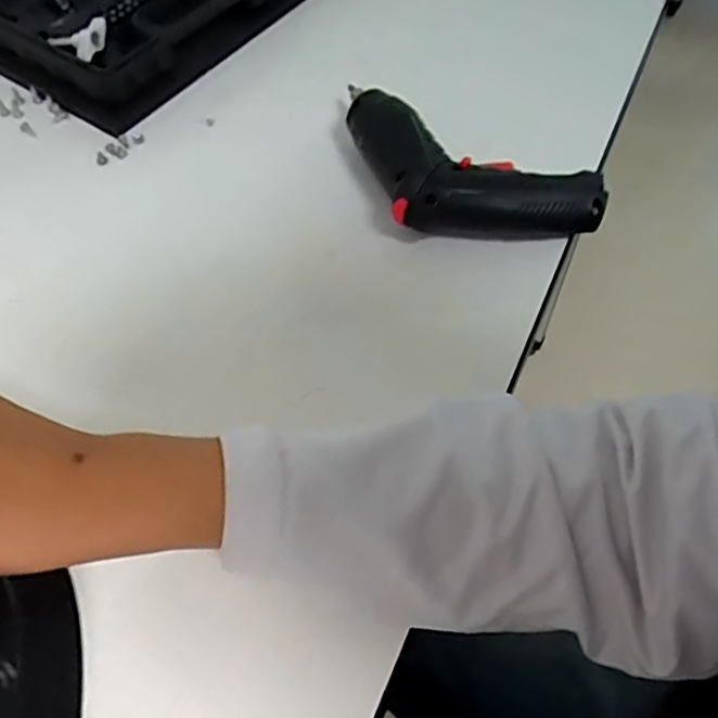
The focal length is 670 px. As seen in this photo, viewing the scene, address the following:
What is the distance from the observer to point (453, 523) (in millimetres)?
247

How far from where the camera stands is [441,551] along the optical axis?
0.816 ft

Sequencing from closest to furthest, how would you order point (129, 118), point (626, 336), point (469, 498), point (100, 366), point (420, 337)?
1. point (469, 498)
2. point (100, 366)
3. point (420, 337)
4. point (129, 118)
5. point (626, 336)

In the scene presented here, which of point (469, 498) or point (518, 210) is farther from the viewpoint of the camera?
point (518, 210)

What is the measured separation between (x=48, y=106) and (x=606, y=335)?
4.208 ft

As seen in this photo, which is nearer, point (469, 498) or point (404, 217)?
point (469, 498)

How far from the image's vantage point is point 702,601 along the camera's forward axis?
0.252 meters

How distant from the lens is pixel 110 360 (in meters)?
0.369

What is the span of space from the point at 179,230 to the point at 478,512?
0.264m

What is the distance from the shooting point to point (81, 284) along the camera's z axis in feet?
1.296

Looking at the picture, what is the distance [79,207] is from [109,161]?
0.048m

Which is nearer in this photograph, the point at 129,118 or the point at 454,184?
the point at 454,184

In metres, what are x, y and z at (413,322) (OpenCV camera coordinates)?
(0.033, -0.022, 0.401)

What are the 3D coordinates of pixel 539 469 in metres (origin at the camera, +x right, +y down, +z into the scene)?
(0.068, 0.042, 0.253)

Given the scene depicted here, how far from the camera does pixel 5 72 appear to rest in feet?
1.643

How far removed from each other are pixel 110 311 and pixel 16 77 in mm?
241

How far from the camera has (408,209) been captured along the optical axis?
383mm

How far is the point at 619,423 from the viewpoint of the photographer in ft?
0.889

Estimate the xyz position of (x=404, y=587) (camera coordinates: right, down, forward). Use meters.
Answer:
(0.017, 0.087, 0.255)

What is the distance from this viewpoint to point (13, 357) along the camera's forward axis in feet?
1.214

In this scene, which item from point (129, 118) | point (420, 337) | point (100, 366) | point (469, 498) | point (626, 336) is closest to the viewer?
point (469, 498)

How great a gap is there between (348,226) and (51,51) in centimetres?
24.5

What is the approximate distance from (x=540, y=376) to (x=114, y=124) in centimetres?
129.4
